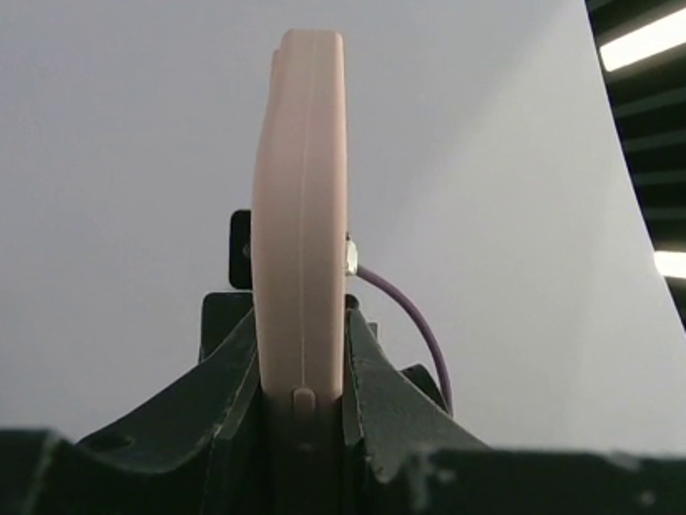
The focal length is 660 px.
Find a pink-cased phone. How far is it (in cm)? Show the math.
Location: (299, 170)
Opposite edges: (258, 333), (343, 333)
Span in pixels = 343 - 258 = 85 px
Real span ≈ 1.1 cm
Distance from the camera = focal length · real span / span in pixels = 660 · 1.1 / 85 = 8.5 cm
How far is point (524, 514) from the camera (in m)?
0.032
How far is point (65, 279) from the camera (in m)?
0.779
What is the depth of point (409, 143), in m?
0.861
